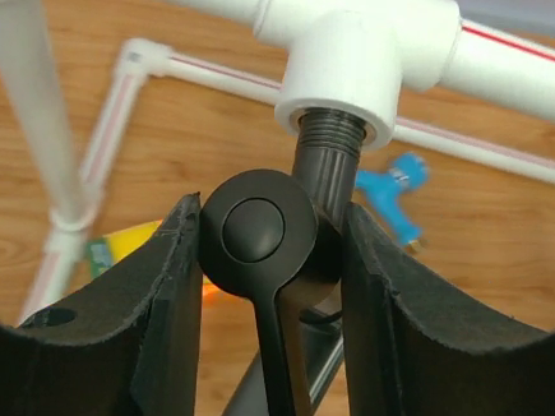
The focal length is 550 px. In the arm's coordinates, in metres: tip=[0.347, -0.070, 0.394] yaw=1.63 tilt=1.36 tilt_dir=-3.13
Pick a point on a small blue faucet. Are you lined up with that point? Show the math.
Small blue faucet: at (384, 185)
Going straight down, the gripper lands at: (279, 210)
Gap right in the image ~ 0.199 m
Gap up in the image ~ 0.173 m
Image right, in the arm's axes = (cos(yaw), sin(yaw)) = (cos(1.63), sin(1.63)) = (-0.059, 0.998)
Image up, in the arm's axes = (-sin(yaw), cos(yaw)) = (-0.998, -0.059)
Move = gap right * image right + gap up * image up = 0.199 * (-0.059, 0.998) + 0.173 * (-0.998, -0.059) = (-0.184, 0.188) m
Goal = tip + move = (0.347, -0.070) + (-0.184, 0.188) = (0.163, 0.118) m
Length of the move = sqrt((-0.184)**2 + 0.188**2) = 0.263 m
Lined up (within 0.02 m)? 0.263 >= 0.02, so no
